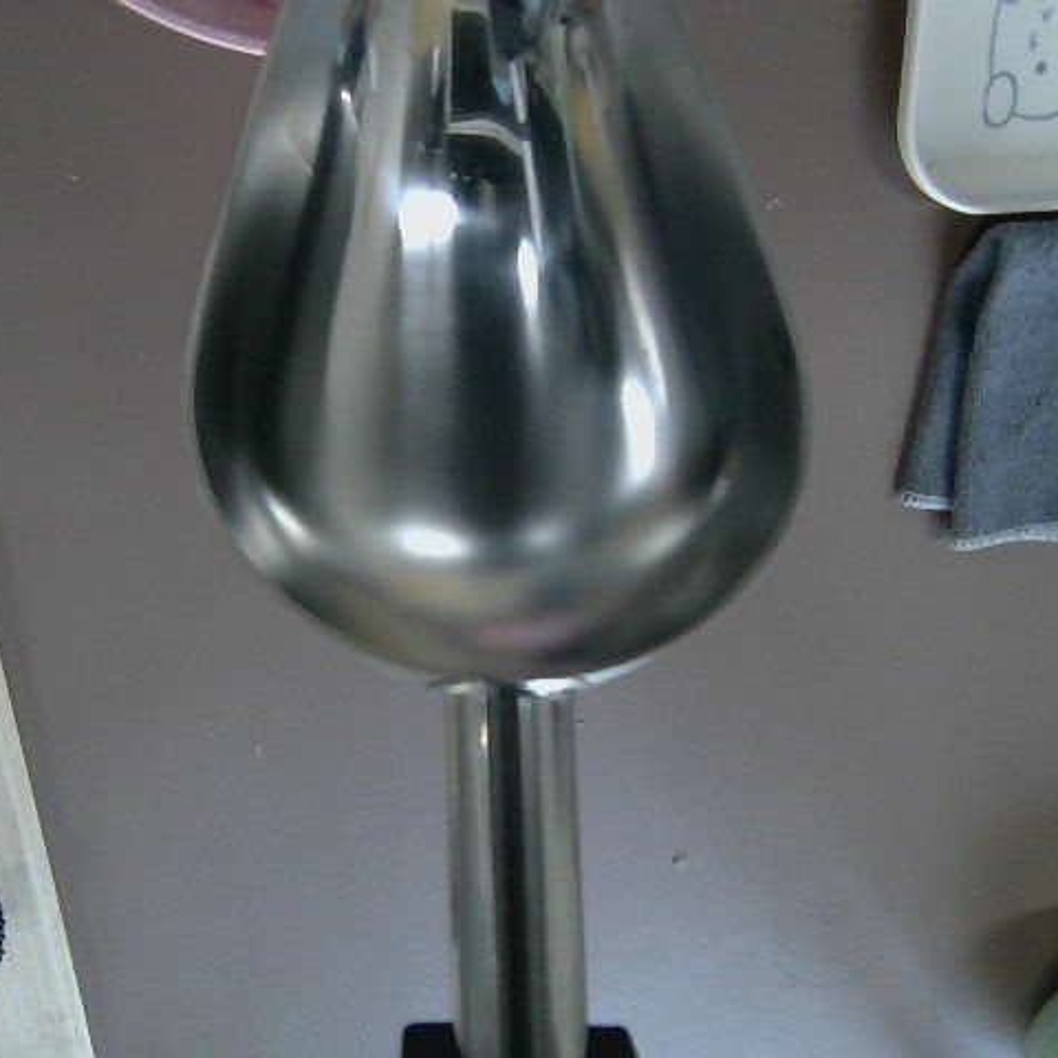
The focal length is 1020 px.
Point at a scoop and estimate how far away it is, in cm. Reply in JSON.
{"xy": [501, 417], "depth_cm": 11.4}
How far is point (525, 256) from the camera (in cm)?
11.4
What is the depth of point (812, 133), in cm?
36.0
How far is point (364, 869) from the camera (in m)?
0.44
